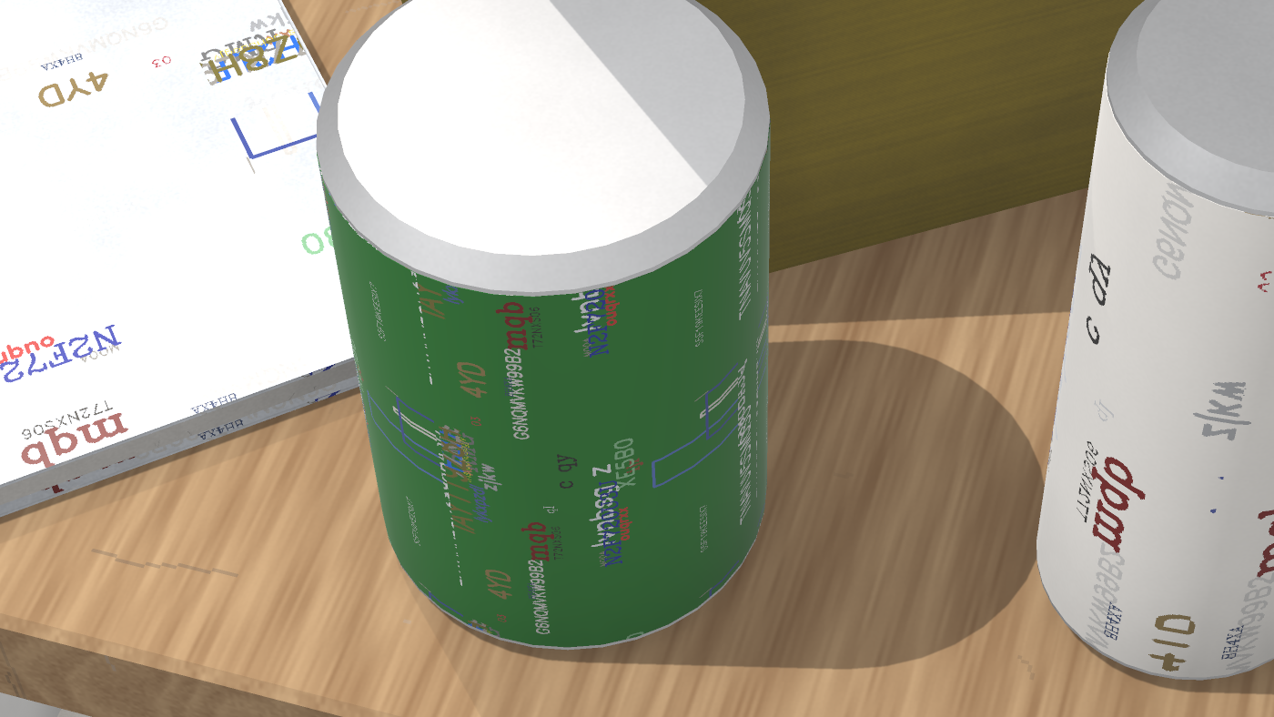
Seen from the camera, the can near (557,304) lies at a depth of 414 millimetres.
The estimated depth of pixel (549,687) from the camera is 490 millimetres.
Pixel (1065,499) appears at a camera distance of 469 millimetres.
